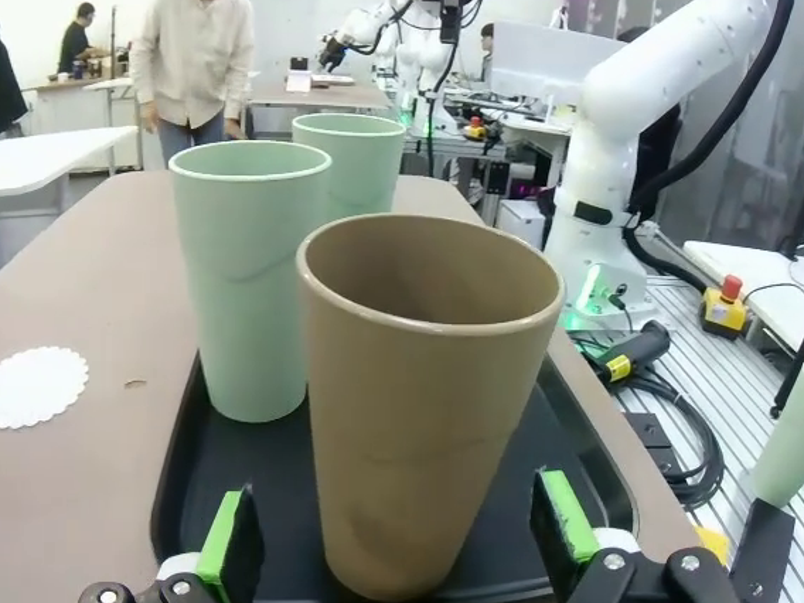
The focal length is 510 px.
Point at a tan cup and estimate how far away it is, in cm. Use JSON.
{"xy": [385, 340], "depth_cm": 13.0}
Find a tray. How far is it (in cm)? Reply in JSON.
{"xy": [215, 453], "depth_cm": 28.3}
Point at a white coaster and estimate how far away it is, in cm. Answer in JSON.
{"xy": [33, 385], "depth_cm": 30.4}
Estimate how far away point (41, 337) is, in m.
0.357
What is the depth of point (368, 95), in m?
2.152
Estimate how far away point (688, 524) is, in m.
0.267
